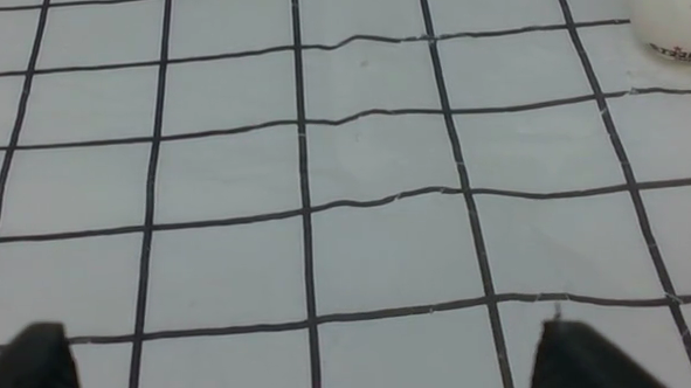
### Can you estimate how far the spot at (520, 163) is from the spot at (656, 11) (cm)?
6.7

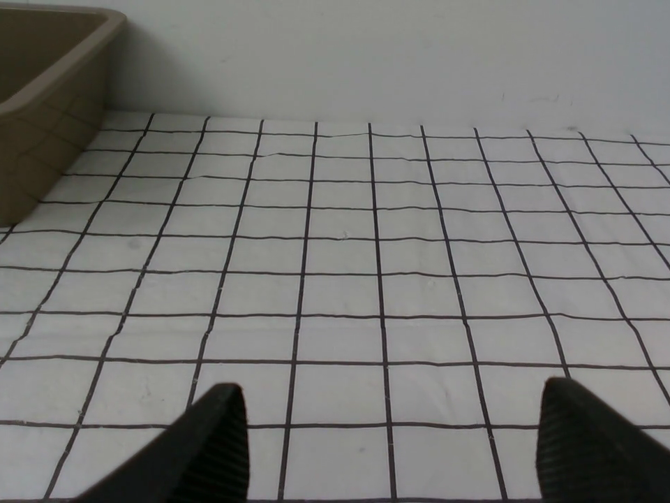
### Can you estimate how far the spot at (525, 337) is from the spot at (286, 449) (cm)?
14.8

